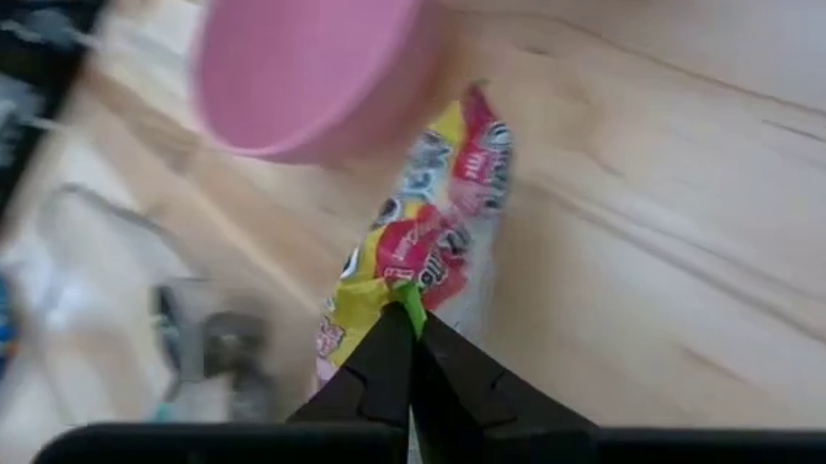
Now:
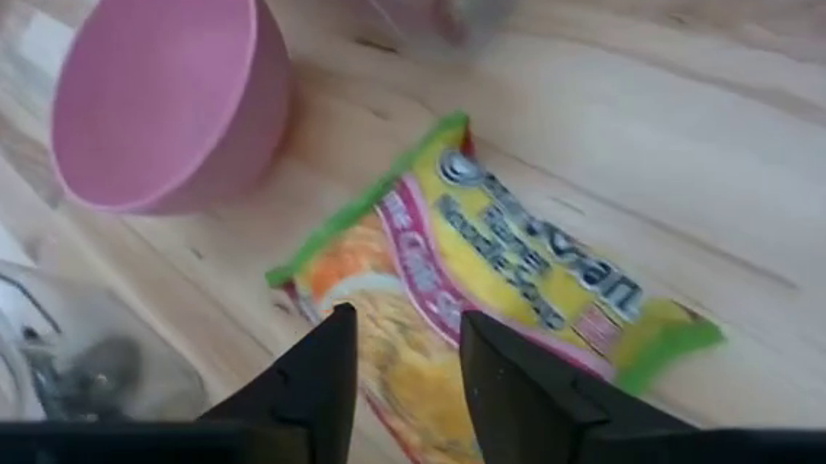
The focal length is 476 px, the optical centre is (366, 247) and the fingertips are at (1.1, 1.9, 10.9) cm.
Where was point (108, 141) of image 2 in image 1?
[246, 94]
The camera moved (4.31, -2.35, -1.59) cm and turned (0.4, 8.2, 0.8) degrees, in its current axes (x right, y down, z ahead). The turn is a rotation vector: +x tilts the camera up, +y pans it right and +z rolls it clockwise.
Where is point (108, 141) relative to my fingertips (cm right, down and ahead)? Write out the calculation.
Same point in image 1: (246, 94)
Lens distortion: small
Without the rotation = (246, 94) rotated by (-0.4, -8.2, -0.8) degrees = (168, 93)
Disparity in x = 168 − 108 = 60 px
Pixels from centre = 168 − 366 = -198 px
Depth = (focal length × move right − pixels from centre × move ahead) / disparity = (476 × 4.31 − (-198) × (-1.59)) / 60 = (2051.56 − 314.82) / 60 = 1736.74 / 60 = 28.9 cm
Right of the camera ≈ -15.8 cm
Down from the camera ≈ -6.5 cm
From the fingertips = (right, down, depth) − fingertips = (-15.8, -6.5, 28.9) − (1.1, 1.9, 10.9) = (-16.9, -8.4, 18.0) cm
Is that point where the fingertips would close? no
